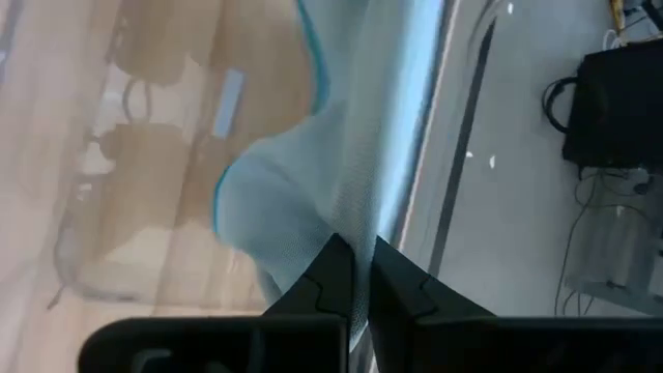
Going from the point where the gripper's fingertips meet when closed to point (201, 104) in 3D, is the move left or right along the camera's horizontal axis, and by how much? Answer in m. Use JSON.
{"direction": "left", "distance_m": 0.085}

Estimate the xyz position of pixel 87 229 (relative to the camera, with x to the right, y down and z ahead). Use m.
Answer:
(-0.127, 0.021, 0.173)

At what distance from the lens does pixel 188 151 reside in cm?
19.1

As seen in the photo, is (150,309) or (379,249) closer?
(379,249)

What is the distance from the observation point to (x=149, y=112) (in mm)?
181

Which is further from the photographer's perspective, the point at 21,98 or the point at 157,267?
the point at 157,267

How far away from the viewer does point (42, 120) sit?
6.28 inches

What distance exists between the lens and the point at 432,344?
0.055 meters

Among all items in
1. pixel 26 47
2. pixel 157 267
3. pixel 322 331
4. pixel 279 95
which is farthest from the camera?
pixel 279 95

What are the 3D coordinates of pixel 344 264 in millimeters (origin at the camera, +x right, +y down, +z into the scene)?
(3, 19, 81)

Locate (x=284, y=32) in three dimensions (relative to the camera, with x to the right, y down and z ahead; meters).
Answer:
(-0.030, -0.098, 0.211)

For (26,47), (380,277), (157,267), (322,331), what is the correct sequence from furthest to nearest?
(157,267) > (26,47) > (380,277) > (322,331)

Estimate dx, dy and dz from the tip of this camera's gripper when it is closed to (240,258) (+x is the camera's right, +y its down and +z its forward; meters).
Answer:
(-0.068, 0.026, 0.105)

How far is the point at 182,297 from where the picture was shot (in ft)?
0.655

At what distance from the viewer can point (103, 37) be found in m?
0.167

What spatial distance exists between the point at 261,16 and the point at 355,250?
6.59 inches

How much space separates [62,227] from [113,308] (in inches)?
2.01

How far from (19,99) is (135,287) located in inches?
4.24

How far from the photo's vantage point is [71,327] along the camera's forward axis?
0.573 feet

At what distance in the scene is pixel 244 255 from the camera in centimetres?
21.5

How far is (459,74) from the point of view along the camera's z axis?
11.27 inches

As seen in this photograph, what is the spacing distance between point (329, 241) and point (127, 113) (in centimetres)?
14.3

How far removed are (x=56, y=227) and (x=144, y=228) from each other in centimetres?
3.9

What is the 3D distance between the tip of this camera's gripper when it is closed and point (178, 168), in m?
0.130

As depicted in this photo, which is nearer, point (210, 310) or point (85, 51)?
point (85, 51)

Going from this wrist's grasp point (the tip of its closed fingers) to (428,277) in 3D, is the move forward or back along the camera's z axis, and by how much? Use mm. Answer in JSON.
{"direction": "back", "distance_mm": 35}

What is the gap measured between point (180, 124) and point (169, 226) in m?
0.058
